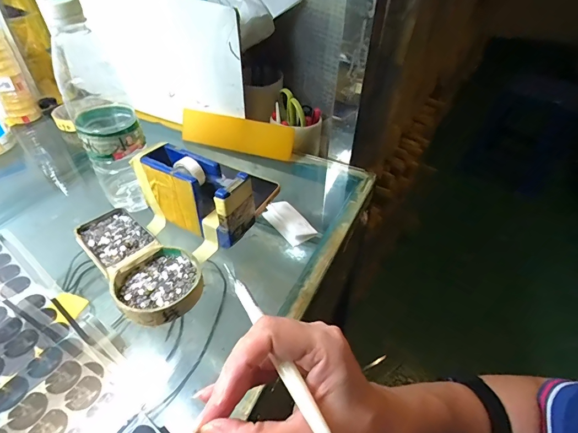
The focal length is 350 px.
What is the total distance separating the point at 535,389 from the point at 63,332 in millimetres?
417

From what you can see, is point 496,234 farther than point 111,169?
Yes

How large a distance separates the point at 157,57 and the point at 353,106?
0.316 meters

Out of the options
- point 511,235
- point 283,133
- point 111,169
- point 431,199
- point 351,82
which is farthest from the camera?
point 511,235

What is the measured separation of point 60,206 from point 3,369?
0.490m

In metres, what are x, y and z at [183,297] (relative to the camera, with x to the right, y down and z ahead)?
(-0.097, 0.075, 0.319)

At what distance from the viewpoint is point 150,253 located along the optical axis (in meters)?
0.360

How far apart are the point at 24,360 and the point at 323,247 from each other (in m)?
0.297

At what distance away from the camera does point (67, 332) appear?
31.0 centimetres

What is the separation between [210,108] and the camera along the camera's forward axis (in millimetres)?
563

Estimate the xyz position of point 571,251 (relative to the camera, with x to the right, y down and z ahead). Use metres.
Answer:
(1.129, 0.140, 1.390)

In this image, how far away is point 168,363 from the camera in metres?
0.483

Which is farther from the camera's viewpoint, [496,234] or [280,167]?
[496,234]

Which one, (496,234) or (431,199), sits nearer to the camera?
(431,199)

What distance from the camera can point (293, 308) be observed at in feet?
1.125

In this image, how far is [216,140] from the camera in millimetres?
571

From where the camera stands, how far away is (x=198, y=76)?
0.537 metres

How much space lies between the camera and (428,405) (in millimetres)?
239

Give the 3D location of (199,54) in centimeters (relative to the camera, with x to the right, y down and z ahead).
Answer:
(-13.0, -23.5, 50.7)

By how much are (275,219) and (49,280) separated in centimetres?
24.6

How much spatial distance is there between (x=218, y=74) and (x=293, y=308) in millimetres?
361

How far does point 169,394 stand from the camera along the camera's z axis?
45.2 centimetres

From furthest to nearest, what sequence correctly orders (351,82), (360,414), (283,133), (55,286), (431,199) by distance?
1. (431,199)
2. (283,133)
3. (351,82)
4. (55,286)
5. (360,414)
